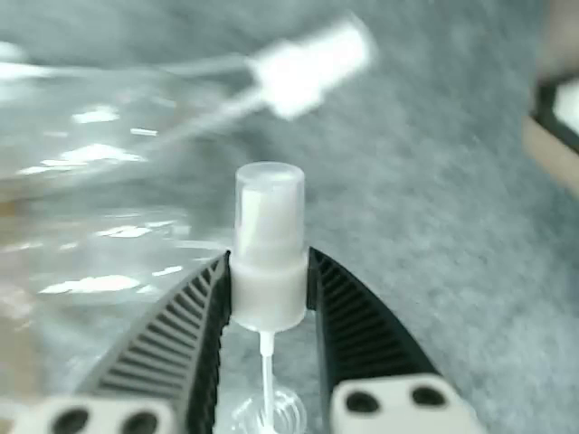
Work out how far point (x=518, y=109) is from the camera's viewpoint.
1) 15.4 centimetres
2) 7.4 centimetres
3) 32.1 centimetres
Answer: 1
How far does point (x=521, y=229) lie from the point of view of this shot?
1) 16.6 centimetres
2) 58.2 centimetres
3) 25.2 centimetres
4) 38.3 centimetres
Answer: 1
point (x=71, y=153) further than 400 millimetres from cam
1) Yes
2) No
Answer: 2
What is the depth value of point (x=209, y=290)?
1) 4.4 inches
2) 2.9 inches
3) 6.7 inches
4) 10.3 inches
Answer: 1
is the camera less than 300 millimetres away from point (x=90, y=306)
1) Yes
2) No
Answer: 1
